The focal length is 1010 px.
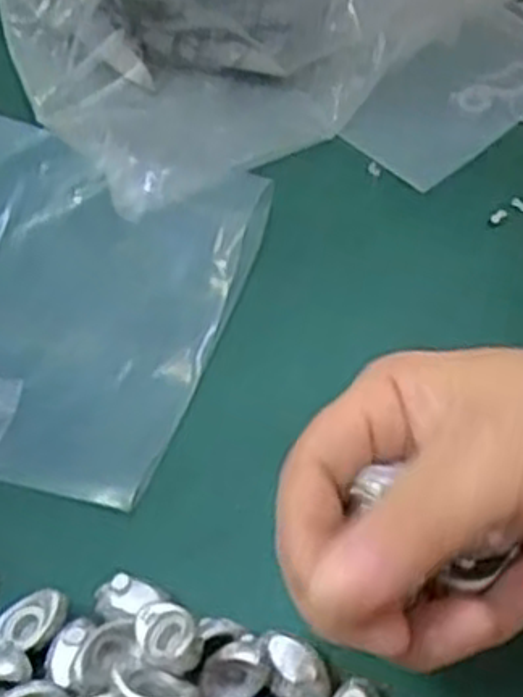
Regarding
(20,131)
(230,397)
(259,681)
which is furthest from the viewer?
(20,131)

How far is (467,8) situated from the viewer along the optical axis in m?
0.453

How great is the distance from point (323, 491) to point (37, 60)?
1.084ft

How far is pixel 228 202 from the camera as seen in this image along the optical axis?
41.5 cm

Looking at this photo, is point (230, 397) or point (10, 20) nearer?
point (230, 397)

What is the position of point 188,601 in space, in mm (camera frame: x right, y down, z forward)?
(-22, 79, 334)

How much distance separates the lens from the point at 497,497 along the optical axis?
23.4 centimetres

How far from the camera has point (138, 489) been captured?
36.0 cm

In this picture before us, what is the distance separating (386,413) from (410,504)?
3.7cm

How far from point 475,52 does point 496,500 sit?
29.5cm

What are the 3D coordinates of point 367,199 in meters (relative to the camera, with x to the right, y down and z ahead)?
(0.046, -0.066, 0.438)

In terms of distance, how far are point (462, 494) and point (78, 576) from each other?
0.158 metres

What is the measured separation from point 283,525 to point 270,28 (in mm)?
298

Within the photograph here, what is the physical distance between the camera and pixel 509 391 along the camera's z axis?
25.3 centimetres

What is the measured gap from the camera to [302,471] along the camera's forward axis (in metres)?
0.260

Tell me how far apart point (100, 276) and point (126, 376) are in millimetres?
49

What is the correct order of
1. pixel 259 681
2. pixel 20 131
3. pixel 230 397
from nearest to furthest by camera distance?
pixel 259 681 → pixel 230 397 → pixel 20 131

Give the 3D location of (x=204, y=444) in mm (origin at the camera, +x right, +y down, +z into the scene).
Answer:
(-20, 34, 371)

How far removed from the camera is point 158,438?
37.1 centimetres

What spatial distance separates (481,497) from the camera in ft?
0.766

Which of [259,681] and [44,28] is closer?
[259,681]

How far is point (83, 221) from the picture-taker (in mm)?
430
